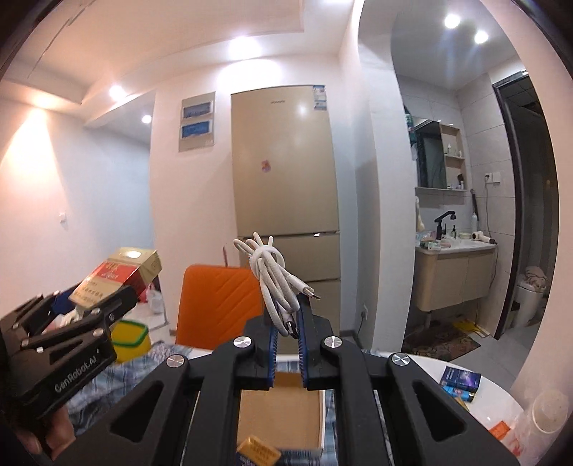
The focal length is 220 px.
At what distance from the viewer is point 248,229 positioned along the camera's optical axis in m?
1.089

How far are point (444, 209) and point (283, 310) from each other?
1963 mm

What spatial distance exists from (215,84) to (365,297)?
6.769ft

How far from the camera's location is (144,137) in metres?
2.556

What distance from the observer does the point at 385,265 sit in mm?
1163

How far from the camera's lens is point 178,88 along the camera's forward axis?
1.445 m

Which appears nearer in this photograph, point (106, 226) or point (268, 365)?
point (268, 365)

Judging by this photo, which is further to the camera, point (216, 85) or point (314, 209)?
point (216, 85)

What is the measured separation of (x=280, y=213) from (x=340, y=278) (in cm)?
45.4

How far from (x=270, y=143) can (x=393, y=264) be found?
943 mm

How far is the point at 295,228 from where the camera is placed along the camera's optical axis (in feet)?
3.538

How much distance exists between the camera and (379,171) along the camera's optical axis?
3.591ft

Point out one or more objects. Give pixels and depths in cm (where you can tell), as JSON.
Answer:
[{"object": "carton", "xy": [118, 274], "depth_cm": 14.1}, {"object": "coiled white charging cable", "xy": [274, 282]}]

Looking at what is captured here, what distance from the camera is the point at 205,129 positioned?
4.920 ft

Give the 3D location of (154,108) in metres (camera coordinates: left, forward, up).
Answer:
(1.219, 1.478, 1.229)

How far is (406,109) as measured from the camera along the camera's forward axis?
107.5 cm

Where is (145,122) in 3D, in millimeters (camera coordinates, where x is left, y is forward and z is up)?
(1829, 2101, 1550)

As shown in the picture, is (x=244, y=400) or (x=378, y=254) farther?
(x=378, y=254)
